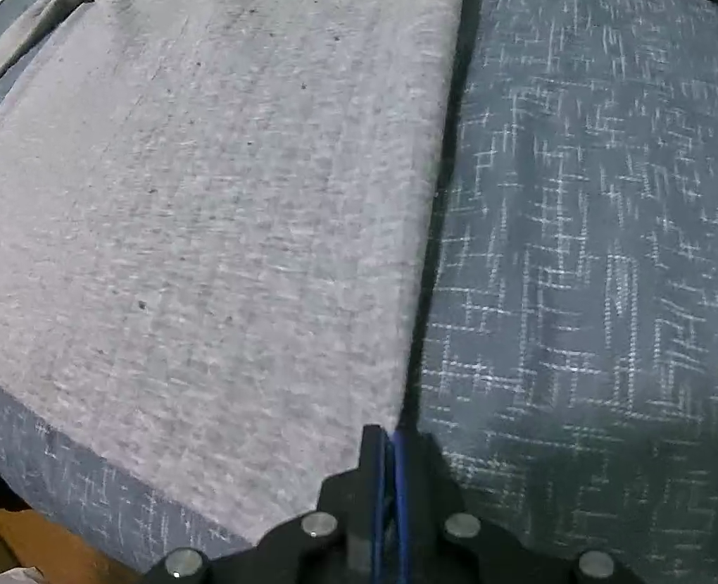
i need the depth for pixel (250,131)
Approximately 188 mm.

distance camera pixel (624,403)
Approximately 109 mm.

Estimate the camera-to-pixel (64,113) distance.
265 mm.

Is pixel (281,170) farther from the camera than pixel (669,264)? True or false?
true

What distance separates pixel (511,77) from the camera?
I'd say 163 mm.

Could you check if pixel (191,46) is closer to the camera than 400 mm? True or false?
true

